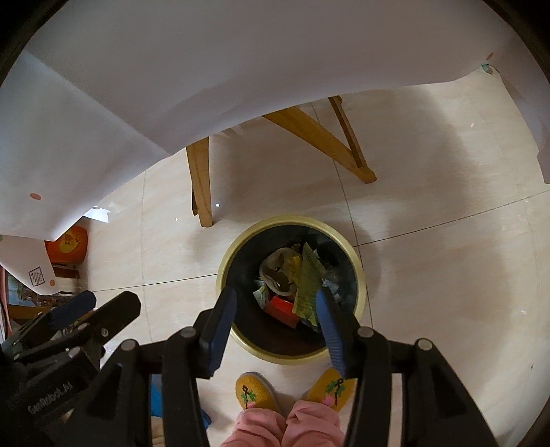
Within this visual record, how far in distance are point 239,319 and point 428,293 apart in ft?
1.581

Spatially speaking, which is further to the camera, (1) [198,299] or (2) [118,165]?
(1) [198,299]

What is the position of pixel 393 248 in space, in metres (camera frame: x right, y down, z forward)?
(0.304, 0.031, 0.485)

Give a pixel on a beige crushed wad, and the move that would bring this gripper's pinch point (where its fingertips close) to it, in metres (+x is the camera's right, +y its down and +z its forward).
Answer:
(275, 266), offset (-0.003, 0.027, 0.319)

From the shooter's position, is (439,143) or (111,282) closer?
(439,143)

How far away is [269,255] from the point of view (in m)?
0.444

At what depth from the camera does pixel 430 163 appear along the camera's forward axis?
1.587 feet

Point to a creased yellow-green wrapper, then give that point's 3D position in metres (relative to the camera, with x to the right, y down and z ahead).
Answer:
(308, 278), at (0.059, 0.077, 0.376)

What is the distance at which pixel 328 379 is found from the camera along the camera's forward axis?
42.1cm

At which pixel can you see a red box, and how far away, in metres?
[282, 309], 0.414 metres

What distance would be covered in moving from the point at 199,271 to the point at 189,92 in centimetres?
61.7

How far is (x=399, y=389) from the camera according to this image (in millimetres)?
399

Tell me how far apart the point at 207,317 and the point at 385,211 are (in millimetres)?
535

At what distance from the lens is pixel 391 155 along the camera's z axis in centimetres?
52.0

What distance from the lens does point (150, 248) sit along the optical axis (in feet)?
2.269

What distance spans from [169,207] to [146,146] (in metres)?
0.695

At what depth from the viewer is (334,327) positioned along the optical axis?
0.087m

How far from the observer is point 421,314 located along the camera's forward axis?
0.433 meters

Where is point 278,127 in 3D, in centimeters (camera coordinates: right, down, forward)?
(0.9, -36.0, 62.5)
